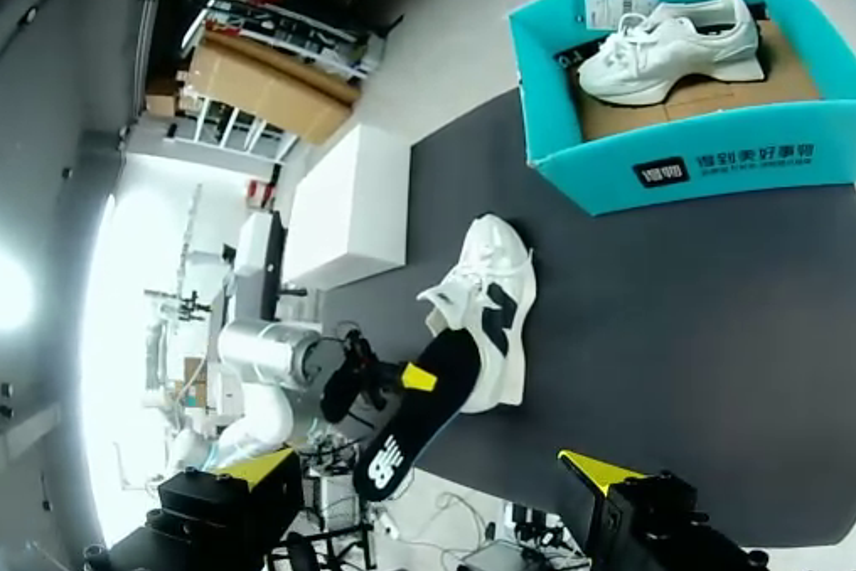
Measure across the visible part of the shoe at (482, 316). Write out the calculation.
Physical size ≈ 24.7 cm
Edge pixels: (465, 236), (501, 401)
Apparent size = sqrt((501 - 465)^2 + (401 - 236)^2) = 169 px
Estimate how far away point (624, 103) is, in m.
0.362
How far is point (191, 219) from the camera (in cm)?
345.9
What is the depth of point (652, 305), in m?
0.362
